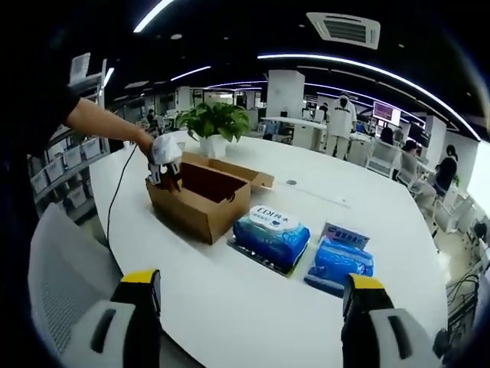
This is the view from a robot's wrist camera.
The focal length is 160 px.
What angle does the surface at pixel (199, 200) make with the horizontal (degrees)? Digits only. 2
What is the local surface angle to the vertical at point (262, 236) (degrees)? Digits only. 18
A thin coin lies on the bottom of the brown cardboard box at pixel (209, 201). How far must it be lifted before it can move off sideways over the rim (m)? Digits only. 0.087
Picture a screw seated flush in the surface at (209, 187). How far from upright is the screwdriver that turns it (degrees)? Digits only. 81
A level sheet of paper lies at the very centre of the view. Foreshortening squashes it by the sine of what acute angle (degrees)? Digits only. 28
